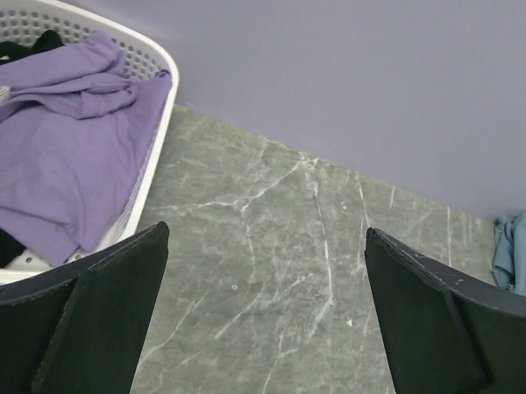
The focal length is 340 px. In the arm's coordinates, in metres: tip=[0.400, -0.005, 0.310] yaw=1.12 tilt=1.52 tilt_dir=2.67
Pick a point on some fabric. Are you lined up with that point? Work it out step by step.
Fabric: pixel (79, 121)
Spot straight below the gripper: (154, 356)
Error right in the picture ≈ -0.152 m
Error up in the picture ≈ 0.236 m
Picture right, in the arm's axes = (cos(yaw), sin(yaw)) = (cos(1.12), sin(1.12)) = (0.436, 0.900)
Picture up, in the arm's axes = (-sin(yaw), cos(yaw)) = (-0.900, 0.436)
Move = error right · picture right + error up · picture up = -0.152 · (0.436, 0.900) + 0.236 · (-0.900, 0.436) = (-0.279, -0.034) m
Goal = tip + move = (0.400, -0.005) + (-0.279, -0.034) = (0.121, -0.039) m
Length of the move = √((-0.279)² + (-0.034)²) = 0.281 m
Lined up (within 0.02 m)? 0.281 ≥ 0.02, so no
